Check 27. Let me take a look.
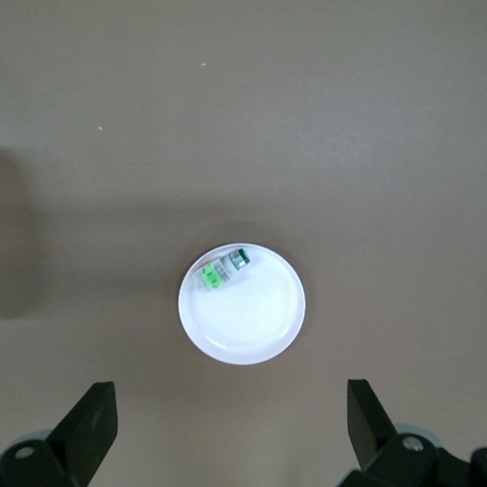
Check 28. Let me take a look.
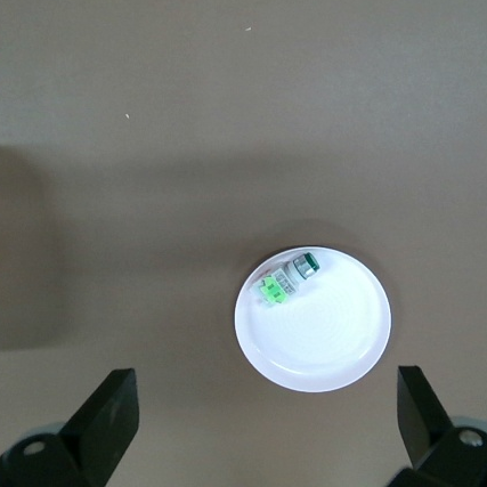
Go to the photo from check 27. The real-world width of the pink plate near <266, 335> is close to 19 centimetres.
